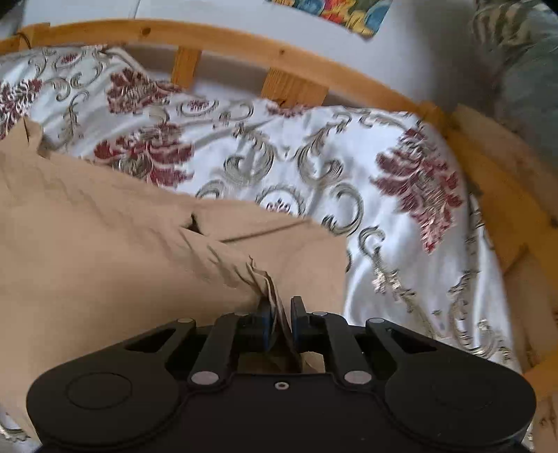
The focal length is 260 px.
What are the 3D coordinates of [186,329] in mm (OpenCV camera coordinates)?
(-32, 30, 80)

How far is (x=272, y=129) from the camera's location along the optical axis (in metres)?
0.354

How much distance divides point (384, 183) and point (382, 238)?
7.7 centimetres

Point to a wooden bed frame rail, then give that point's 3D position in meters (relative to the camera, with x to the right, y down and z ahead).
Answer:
[244, 45], at (-0.069, -0.357, 0.376)

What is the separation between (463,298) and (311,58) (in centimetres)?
45.5

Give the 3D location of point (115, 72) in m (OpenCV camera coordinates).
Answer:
(-0.324, -0.327, 0.350)

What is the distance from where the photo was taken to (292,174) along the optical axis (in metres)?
0.309

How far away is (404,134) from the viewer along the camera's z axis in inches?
13.26

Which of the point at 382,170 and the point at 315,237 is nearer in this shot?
the point at 315,237

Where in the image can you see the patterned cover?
[401,195]

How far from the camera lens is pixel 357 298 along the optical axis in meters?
0.215

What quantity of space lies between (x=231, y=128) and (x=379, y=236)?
24.9 centimetres

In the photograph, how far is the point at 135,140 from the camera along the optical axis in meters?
0.294

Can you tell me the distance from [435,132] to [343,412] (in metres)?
0.451

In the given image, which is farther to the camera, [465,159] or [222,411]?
[465,159]

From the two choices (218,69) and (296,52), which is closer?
(296,52)

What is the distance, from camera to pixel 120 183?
0.207 metres

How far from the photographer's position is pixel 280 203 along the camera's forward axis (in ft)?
0.945

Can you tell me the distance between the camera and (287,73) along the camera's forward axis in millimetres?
412
